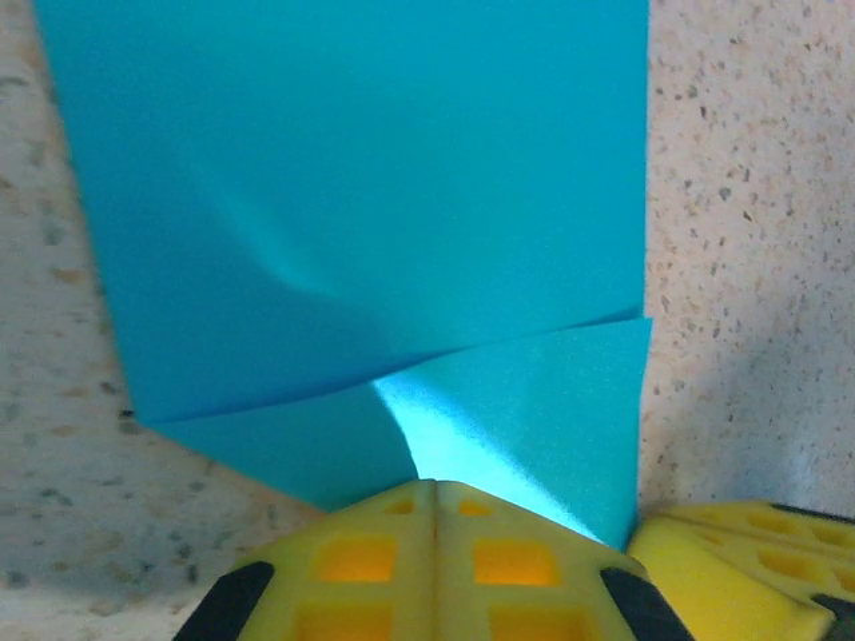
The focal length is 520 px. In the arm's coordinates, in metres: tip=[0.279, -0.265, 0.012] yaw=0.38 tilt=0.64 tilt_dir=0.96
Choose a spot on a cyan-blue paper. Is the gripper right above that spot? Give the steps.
Cyan-blue paper: pixel (366, 210)
Spot straight below the gripper: (427, 504)
Error right in the image ~ -0.012 m
Error up in the image ~ 0.052 m
Image right, in the arm's axes = (cos(yaw), sin(yaw)) = (cos(0.38), sin(0.38)) = (0.929, 0.371)
Image up, in the arm's axes = (-sin(yaw), cos(yaw)) = (-0.371, 0.929)
Move = error right * image right + error up * image up = -0.012 * (0.929, 0.371) + 0.052 * (-0.371, 0.929) = (-0.030, 0.044) m
Target = tip + move = (0.279, -0.265) + (-0.030, 0.044) = (0.249, -0.221) m
Length of the move = sqrt((-0.030)**2 + 0.044**2) = 0.053 m
Lined up (within 0.02 m)? 0.053 >= 0.02, so no
